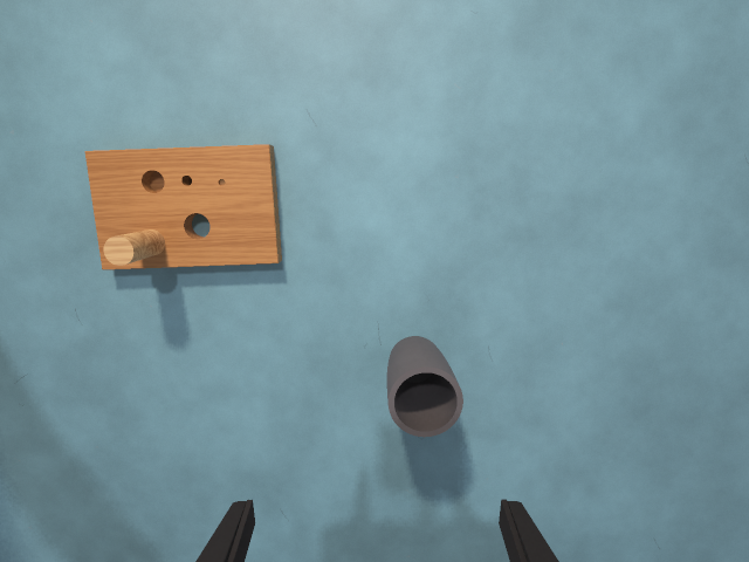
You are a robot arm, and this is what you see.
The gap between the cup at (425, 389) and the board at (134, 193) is 4 in.
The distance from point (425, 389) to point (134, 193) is 11 in.
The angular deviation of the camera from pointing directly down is 11°.
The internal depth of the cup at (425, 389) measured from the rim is 3 in.
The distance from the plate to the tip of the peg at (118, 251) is 2 in.
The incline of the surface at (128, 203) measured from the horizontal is 0°.
